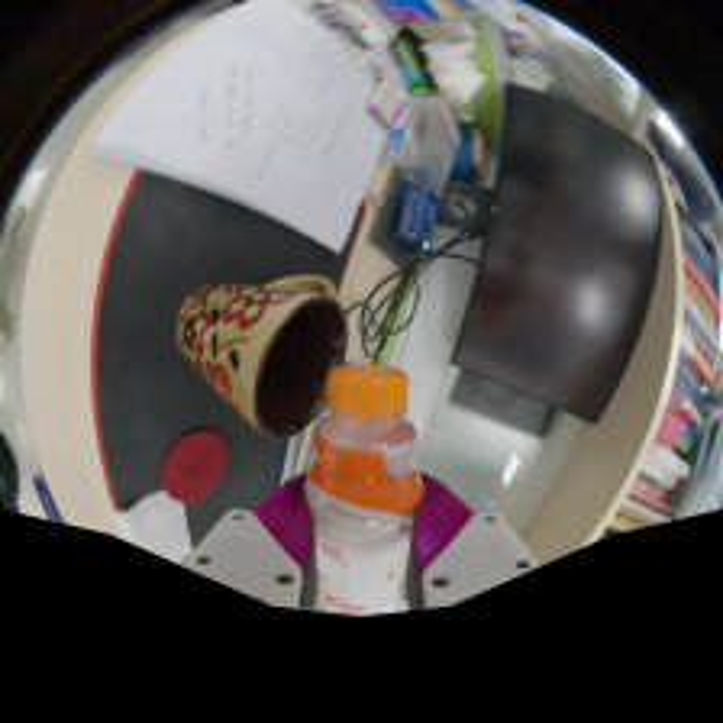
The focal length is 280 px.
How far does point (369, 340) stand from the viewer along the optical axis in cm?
49.7

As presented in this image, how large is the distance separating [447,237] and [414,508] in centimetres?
51.5

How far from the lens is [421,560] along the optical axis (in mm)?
71

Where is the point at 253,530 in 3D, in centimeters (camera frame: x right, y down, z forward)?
(-3.9, 6.1, 8.1)

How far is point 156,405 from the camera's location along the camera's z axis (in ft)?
0.55

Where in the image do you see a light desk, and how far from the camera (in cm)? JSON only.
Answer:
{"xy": [534, 437], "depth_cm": 47.7}

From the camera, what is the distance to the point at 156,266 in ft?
0.45

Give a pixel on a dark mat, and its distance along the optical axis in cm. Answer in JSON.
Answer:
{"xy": [146, 275], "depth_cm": 13.3}

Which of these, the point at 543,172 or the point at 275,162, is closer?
the point at 275,162

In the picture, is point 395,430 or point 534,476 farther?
point 534,476

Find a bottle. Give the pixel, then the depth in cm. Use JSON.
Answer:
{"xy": [366, 485], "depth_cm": 10.0}

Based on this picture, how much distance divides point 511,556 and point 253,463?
0.31m

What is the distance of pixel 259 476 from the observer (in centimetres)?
33.0

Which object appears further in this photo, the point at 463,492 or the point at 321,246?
the point at 463,492

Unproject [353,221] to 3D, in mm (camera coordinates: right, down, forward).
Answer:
(-12, -174, 323)

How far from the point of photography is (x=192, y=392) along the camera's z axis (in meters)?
0.20

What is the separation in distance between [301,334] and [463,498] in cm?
53.7

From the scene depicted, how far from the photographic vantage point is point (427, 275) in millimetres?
529

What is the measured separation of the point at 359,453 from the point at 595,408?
19.42 inches

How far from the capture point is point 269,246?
224 millimetres
